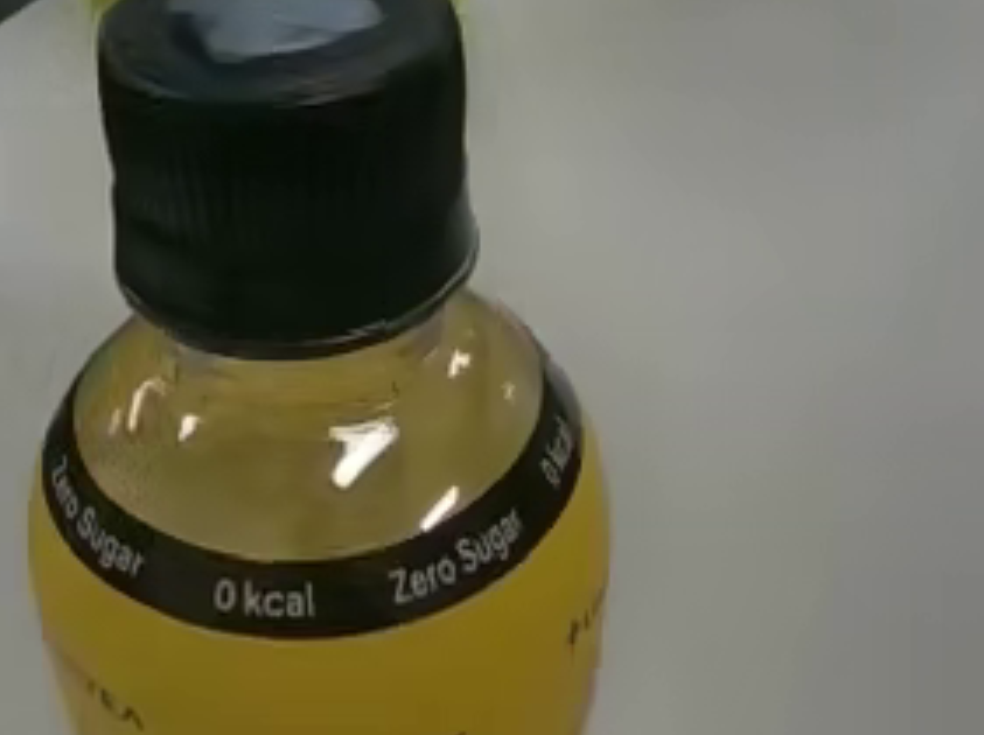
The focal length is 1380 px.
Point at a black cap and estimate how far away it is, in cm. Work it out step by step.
Position in the image: (260, 148)
Opposite edges: (113, 163), (462, 136)
Size in the image = sqrt((462 - 113)^2 + (163 - 136)^2) = 350 px
Real size: about 2.8 cm
Depth = focal length * real size / size in the image = 1380 * 2.8 / 350 = 11.0 cm
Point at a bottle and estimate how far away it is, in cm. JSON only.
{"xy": [320, 600], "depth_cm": 12.3}
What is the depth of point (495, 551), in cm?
12.7
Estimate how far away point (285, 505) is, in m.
0.123
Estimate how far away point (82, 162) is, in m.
0.499
